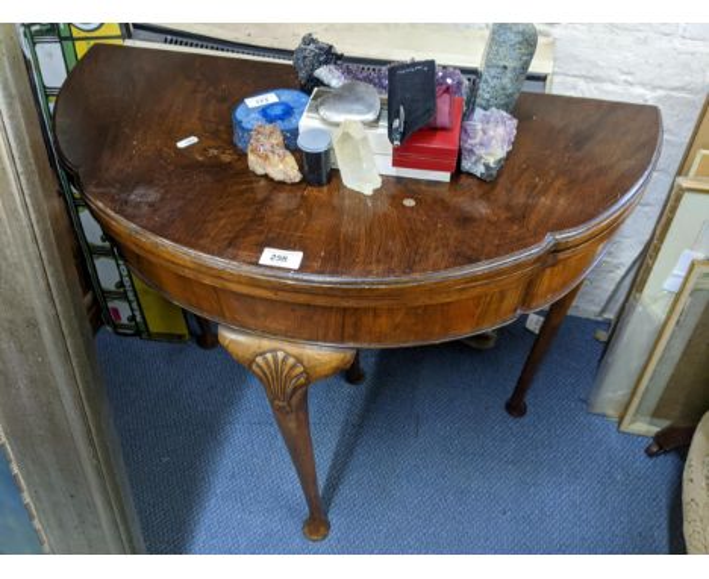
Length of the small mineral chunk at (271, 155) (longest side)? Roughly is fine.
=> 0.1 meters
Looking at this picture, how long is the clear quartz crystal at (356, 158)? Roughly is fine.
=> 0.1 meters
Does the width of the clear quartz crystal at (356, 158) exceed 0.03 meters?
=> Yep
